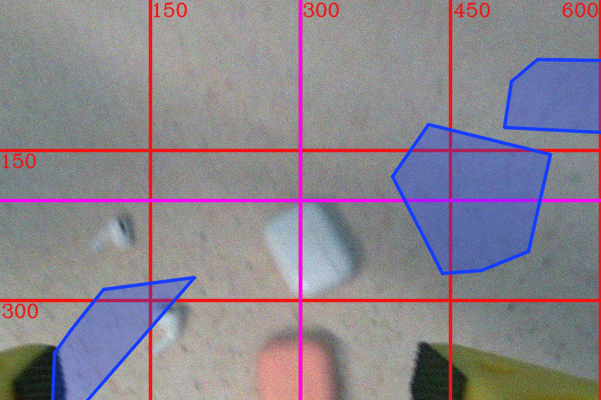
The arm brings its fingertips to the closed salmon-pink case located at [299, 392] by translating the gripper 0.036 meters to the right, 0.144 meters down and 0.120 meters forward.
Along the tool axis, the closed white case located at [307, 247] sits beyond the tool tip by 0.181 meters.
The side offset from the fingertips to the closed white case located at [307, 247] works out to 0.045 meters to the right.
